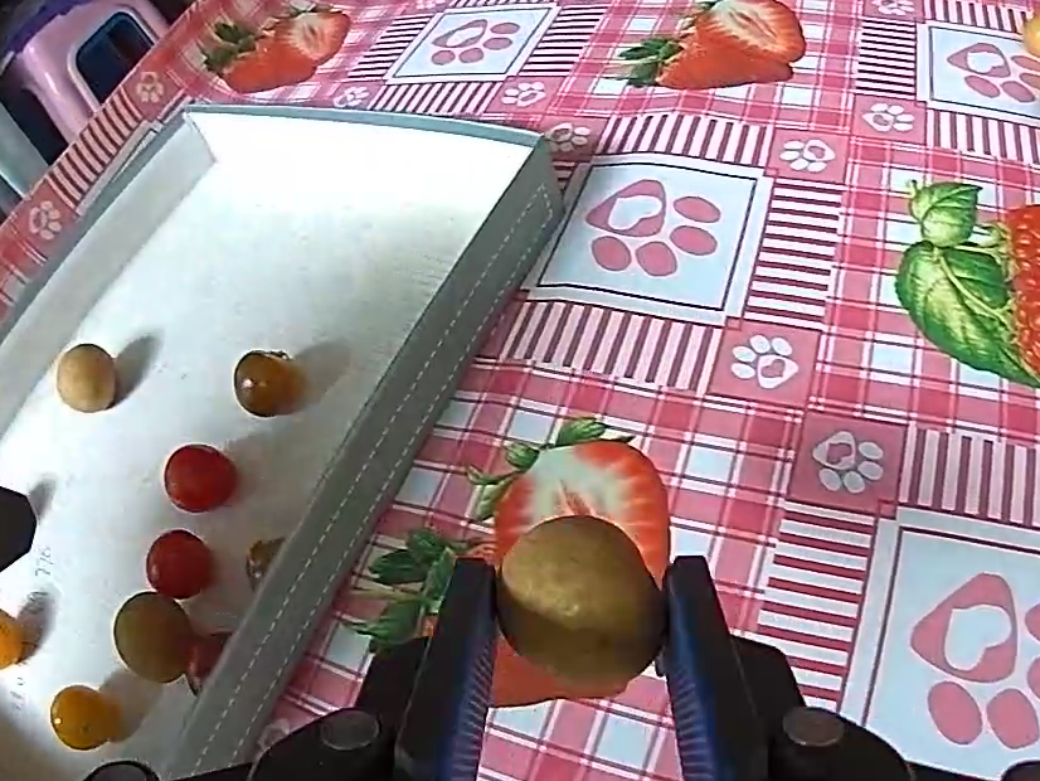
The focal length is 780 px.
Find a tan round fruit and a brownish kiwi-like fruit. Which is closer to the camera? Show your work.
Tan round fruit: pixel (150, 632), depth ≈ 18.8 cm
Brownish kiwi-like fruit: pixel (577, 593), depth ≈ 10.8 cm
Compare the depths: 10.8 < 18.8
Closer: brownish kiwi-like fruit
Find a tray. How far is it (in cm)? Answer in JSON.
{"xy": [367, 247], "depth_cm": 28.5}
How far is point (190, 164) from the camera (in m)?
0.34
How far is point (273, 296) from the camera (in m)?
0.28
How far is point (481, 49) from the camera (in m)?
0.36
